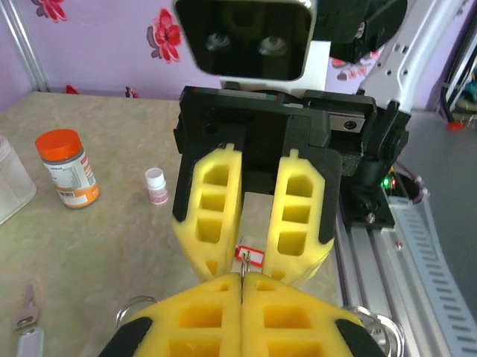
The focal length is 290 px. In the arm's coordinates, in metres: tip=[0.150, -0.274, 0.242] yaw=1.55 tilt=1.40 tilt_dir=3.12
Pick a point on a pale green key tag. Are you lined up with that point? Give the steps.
Pale green key tag: pixel (30, 341)
Spot straight below the gripper: below the picture
Gap right in the picture ≈ -0.211 m
Gap up in the picture ≈ 0.064 m
Picture right, in the arm's axes = (cos(yaw), sin(yaw)) = (cos(1.55), sin(1.55)) = (0.021, 1.000)
Picture up, in the arm's axes = (-sin(yaw), cos(yaw)) = (-1.000, 0.021)
Move = gap right × picture right + gap up × picture up = -0.211 × (0.021, 1.000) + 0.064 × (-1.000, 0.021) = (-0.068, -0.210) m
Goal = tip + move = (0.150, -0.274) + (-0.068, -0.210) = (0.082, -0.484) m
Length of the move = √((-0.068)² + (-0.210)²) = 0.221 m
Lined up (within 0.02 m)? 0.221 ≥ 0.02, so no
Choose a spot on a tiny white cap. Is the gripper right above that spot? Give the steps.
Tiny white cap: pixel (154, 175)
Spot straight below the gripper: below the picture
Gap right in the picture ≈ -0.129 m
Gap up in the picture ≈ 0.273 m
Picture right, in the arm's axes = (cos(yaw), sin(yaw)) = (cos(1.55), sin(1.55)) = (0.021, 1.000)
Picture up, in the arm's axes = (-sin(yaw), cos(yaw)) = (-1.000, 0.021)
Move = gap right × picture right + gap up × picture up = -0.129 × (0.021, 1.000) + 0.273 × (-1.000, 0.021) = (-0.276, -0.123) m
Goal = tip + move = (0.150, -0.274) + (-0.276, -0.123) = (-0.126, -0.397) m
Length of the move = √((-0.276)² + (-0.123)²) = 0.302 m
Lined up (within 0.02 m)? 0.302 ≥ 0.02, so no
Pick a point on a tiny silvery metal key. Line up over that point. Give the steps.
Tiny silvery metal key: pixel (27, 316)
Spot straight below the gripper: below the picture
Gap right in the picture ≈ -0.230 m
Gap up in the picture ≈ 0.089 m
Picture right, in the arm's axes = (cos(yaw), sin(yaw)) = (cos(1.55), sin(1.55)) = (0.021, 1.000)
Picture up, in the arm's axes = (-sin(yaw), cos(yaw)) = (-1.000, 0.021)
Move = gap right × picture right + gap up × picture up = -0.230 × (0.021, 1.000) + 0.089 × (-1.000, 0.021) = (-0.094, -0.228) m
Goal = tip + move = (0.150, -0.274) + (-0.094, -0.228) = (0.056, -0.502) m
Length of the move = √((-0.094)² + (-0.228)²) = 0.247 m
Lined up before the move (within 0.02 m)? 0.247 ≥ 0.02, so no
